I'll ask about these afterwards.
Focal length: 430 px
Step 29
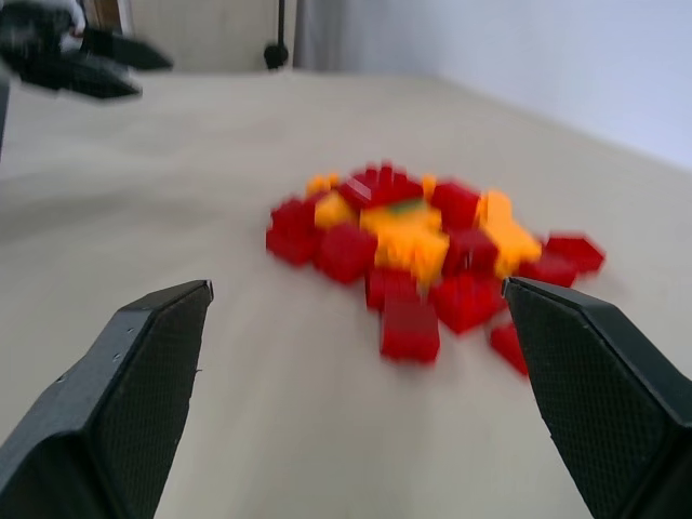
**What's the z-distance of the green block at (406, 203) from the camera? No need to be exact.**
33 centimetres

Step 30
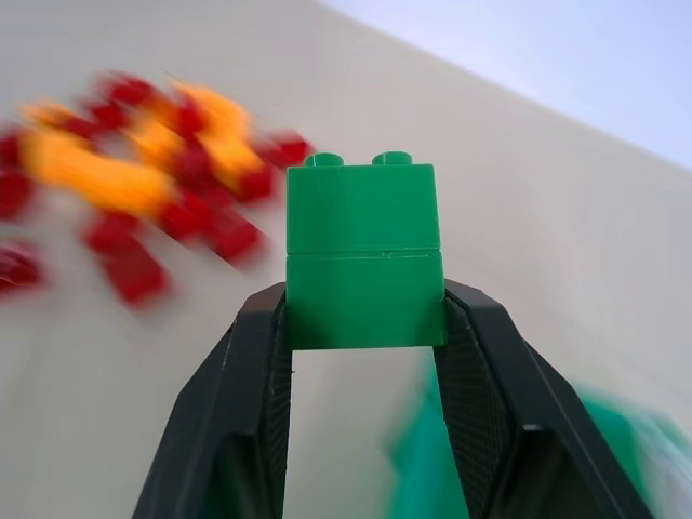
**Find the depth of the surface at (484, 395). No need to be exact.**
6 centimetres

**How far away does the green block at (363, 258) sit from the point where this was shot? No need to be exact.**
9 centimetres

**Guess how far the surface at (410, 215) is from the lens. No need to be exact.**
9 centimetres

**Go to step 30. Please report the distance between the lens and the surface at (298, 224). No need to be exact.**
9 centimetres

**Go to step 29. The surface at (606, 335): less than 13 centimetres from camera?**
yes

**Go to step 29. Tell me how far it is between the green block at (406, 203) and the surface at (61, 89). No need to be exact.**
26 centimetres

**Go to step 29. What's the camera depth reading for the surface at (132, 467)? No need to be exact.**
6 centimetres

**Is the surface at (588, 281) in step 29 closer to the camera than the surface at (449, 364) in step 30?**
no

